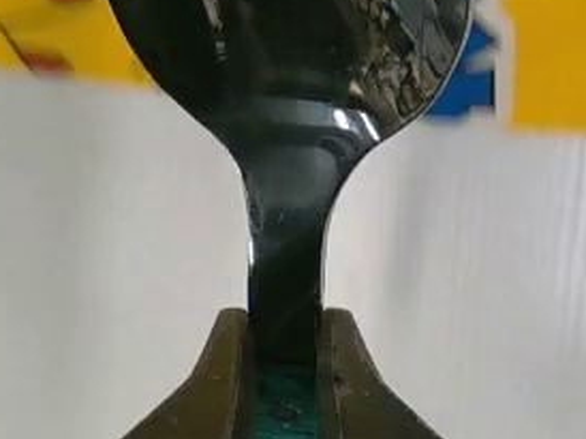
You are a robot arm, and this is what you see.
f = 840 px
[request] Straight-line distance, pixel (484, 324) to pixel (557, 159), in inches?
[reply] 3.0 inches
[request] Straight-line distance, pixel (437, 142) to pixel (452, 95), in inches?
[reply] 0.8 inches
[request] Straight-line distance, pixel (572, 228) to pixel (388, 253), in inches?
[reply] 3.0 inches
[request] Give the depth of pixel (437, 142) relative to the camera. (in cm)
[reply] 34.4 centimeters
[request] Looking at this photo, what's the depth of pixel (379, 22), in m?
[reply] 0.123 meters
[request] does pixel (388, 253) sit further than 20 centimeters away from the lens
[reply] yes
